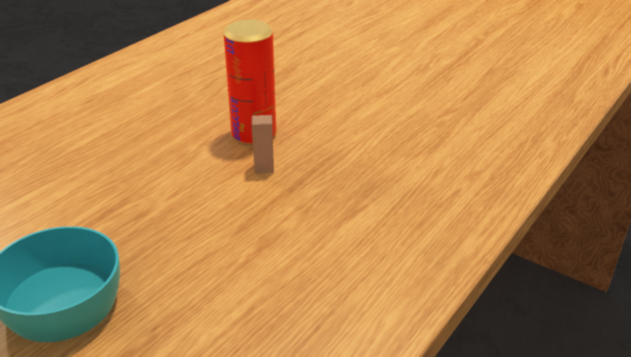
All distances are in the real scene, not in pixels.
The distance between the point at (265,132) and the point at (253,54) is 84 millimeters.
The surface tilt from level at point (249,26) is 0 deg.
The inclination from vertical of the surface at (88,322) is 18 deg.
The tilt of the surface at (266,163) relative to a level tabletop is 90 deg.
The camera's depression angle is 35 deg.
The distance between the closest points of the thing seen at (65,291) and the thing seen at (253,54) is 231 millimeters.
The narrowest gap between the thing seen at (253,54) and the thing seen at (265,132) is 35 millimeters.
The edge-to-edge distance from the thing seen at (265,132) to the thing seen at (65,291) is 193 millimeters.
